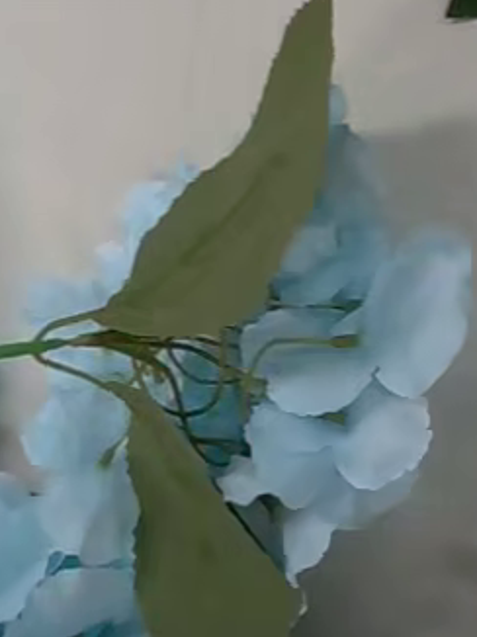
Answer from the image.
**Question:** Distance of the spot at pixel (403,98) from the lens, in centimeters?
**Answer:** Its depth is about 24.8 cm.

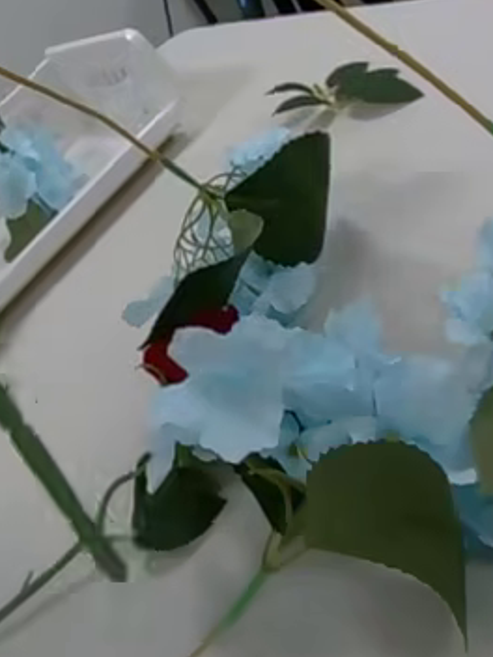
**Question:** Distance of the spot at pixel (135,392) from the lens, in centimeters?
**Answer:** Its depth is about 52.1 cm.

